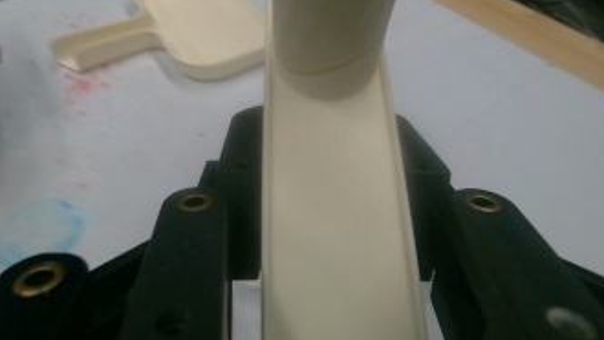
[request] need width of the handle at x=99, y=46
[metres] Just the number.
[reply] 0.030
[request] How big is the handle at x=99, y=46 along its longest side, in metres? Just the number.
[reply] 0.085
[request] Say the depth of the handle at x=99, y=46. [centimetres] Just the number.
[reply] 32.5
